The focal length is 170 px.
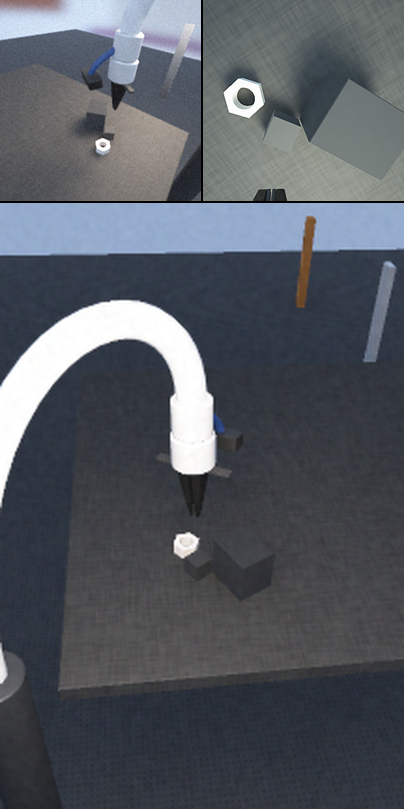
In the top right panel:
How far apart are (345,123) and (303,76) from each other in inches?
3.39

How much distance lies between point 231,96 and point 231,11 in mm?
94

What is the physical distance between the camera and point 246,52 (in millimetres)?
195

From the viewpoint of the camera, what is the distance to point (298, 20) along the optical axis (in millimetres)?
197

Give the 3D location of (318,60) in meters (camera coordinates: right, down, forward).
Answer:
(0.017, -0.048, 0.208)

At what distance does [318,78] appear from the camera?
0.212 meters

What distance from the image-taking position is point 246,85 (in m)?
0.182

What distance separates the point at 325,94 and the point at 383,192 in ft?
0.586

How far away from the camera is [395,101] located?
0.754 ft

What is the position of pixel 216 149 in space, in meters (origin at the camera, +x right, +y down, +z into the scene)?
(-0.109, 0.062, 0.209)

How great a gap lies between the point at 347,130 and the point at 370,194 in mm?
157

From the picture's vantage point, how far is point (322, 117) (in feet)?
0.484

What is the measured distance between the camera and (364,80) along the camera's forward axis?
22.0 centimetres

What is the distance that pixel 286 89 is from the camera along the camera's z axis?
0.209 meters

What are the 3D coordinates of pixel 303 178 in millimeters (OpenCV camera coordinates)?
(0, 105, 232)

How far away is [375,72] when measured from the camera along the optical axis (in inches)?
8.65
